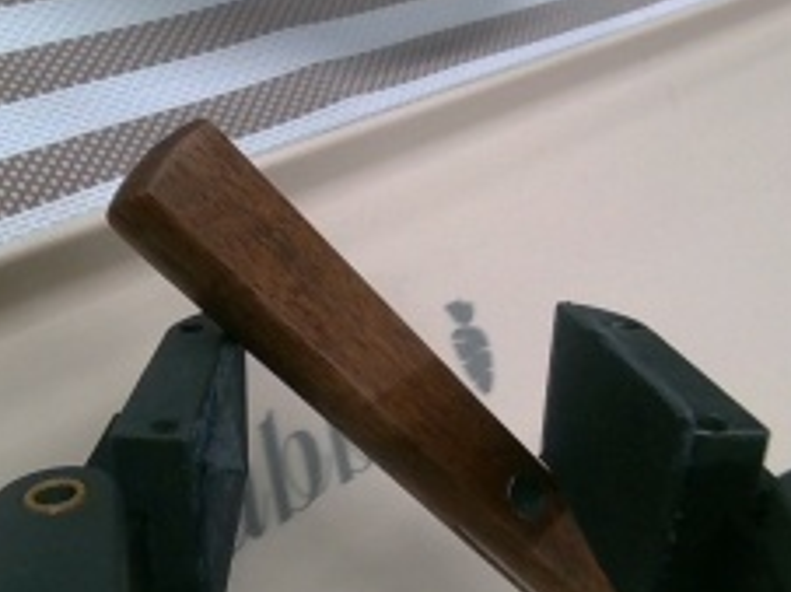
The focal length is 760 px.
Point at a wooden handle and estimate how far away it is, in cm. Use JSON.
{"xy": [204, 218], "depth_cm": 8.0}
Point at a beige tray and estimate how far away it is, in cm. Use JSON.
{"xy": [757, 176], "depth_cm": 21.5}
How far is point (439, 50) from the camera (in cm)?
19.4
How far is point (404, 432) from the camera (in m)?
0.089
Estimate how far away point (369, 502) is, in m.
0.132
